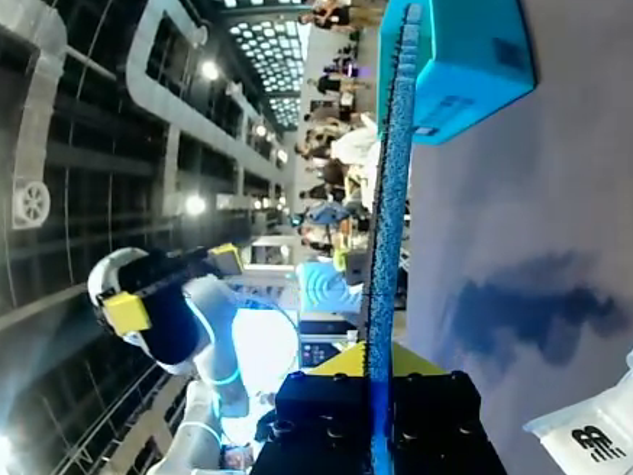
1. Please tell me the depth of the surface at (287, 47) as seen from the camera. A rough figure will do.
6.62 metres
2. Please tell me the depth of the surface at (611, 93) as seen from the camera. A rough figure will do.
0.15 metres
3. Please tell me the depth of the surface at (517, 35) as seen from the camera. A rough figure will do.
0.26 metres
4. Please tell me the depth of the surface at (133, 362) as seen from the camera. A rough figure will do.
4.59 metres
